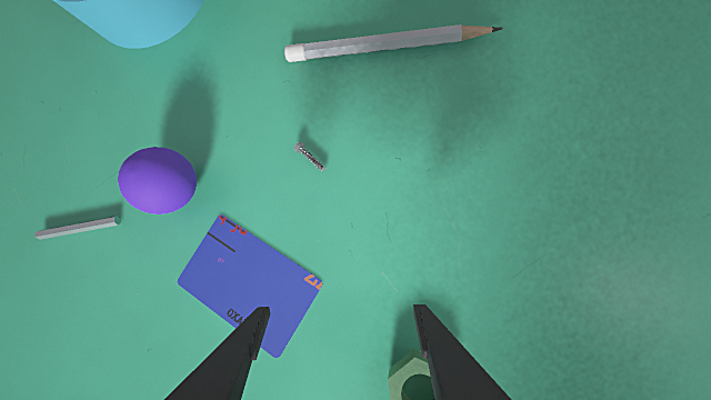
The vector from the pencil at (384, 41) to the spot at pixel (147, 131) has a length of 18.4 centimetres.
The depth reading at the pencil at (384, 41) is 21.2 centimetres.
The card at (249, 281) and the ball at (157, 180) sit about 8.2 centimetres from each other.
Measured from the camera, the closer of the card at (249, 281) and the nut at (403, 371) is the nut.
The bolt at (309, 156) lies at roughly 21.1 centimetres from the camera.
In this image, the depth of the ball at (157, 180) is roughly 18.8 centimetres.
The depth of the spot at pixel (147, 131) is 24.1 centimetres.
